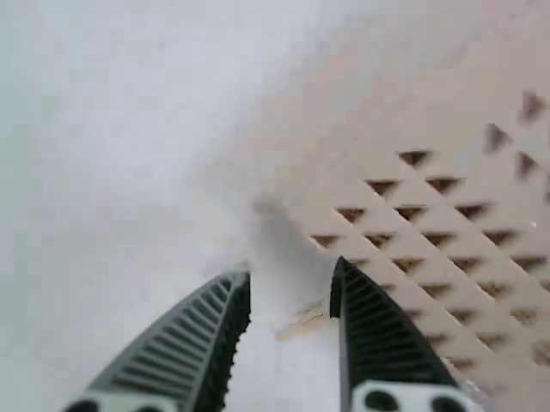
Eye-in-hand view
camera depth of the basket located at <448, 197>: 169 millimeters.
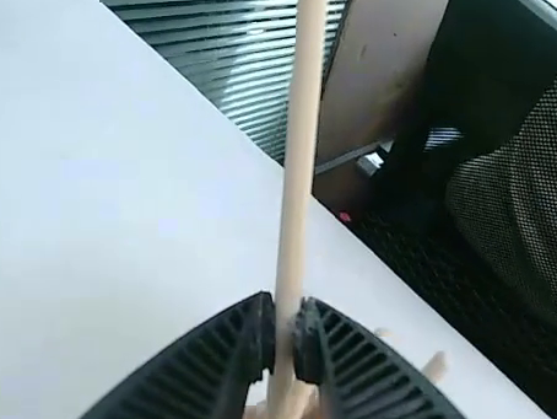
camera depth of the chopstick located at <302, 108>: 134 millimeters.
